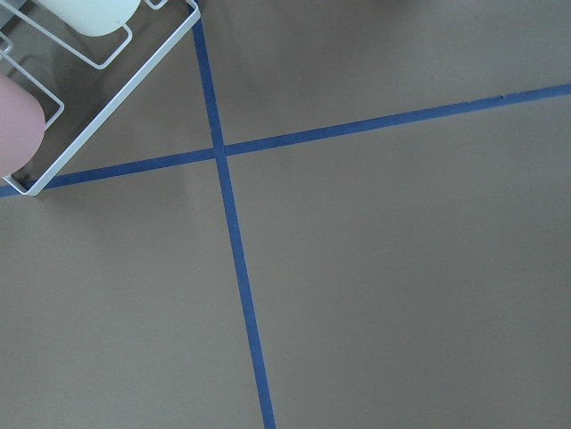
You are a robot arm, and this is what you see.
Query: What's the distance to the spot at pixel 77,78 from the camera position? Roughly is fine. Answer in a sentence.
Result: The spot at pixel 77,78 is at a depth of 15 inches.
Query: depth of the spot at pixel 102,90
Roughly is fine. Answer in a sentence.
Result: The camera is separated from the spot at pixel 102,90 by 15 inches.
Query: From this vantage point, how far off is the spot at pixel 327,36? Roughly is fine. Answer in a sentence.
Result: Seen from the camera, the spot at pixel 327,36 lies at a depth of 15 inches.
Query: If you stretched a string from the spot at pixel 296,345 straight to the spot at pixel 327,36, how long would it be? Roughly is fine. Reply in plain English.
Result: Straight-line distance, the spot at pixel 296,345 to the spot at pixel 327,36: 11 inches.
